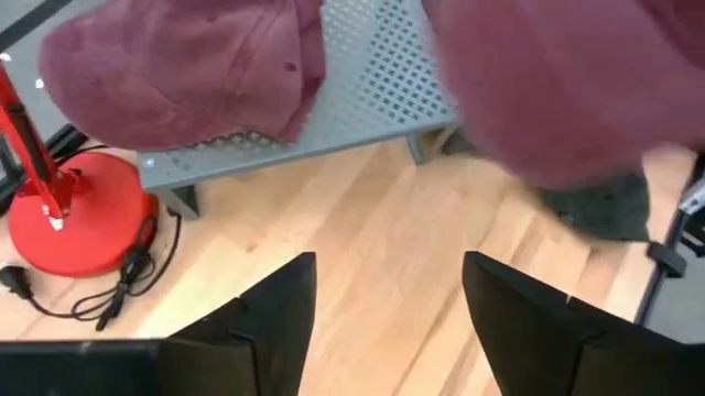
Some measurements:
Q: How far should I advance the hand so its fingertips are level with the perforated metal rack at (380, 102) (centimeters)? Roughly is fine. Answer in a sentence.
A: Moving straight along its axis, the tool tip reaches the level of the perforated metal rack at (380, 102) after 28 cm.
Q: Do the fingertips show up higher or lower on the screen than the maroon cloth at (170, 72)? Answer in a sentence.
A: The fingertips are lower in the photo.
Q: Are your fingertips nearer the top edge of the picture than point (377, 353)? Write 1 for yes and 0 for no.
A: 1.
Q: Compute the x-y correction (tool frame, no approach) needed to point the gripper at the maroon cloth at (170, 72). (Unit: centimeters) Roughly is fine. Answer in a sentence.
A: In the plane perpendicular to the gripper's axis, the tool must move to align with the maroon cloth at (170, 72) by 15 cm left and 6 cm up.
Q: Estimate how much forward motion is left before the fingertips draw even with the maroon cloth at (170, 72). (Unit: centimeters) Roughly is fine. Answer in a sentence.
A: For the fingertips to be even with the maroon cloth at (170, 72), the arm must advance 19 cm.
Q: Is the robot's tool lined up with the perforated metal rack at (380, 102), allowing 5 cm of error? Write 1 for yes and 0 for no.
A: 1
